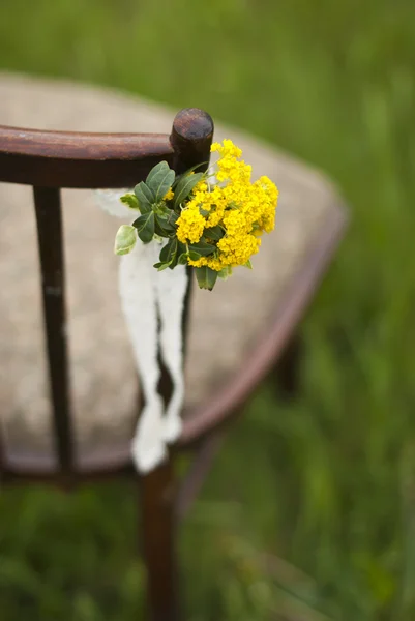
Measured end to end, the chair post finial is approximately 4.5 centimetres.
Comparing the white ribbon near (147, 339) with the yellow flower cluster near (229, 210), the nearer to the camera is the yellow flower cluster.
Looking through the camera, the chair post finial is about 81.3 centimetres away.
The physical width of the yellow flower bouquet comes out to 12.0 centimetres.
To grasp the chair post finial, the gripper must open about 3.1 centimetres.
Side to side, the width of the yellow flower cluster near (229, 210) is about 6.4 centimetres.
